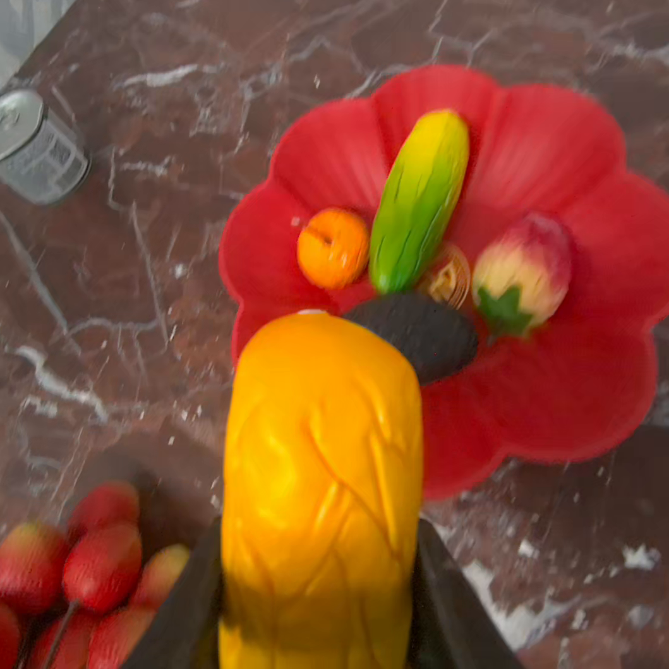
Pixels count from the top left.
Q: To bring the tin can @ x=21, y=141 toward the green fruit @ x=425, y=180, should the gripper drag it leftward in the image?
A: No
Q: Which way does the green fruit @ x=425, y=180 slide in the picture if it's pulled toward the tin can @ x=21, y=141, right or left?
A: Left
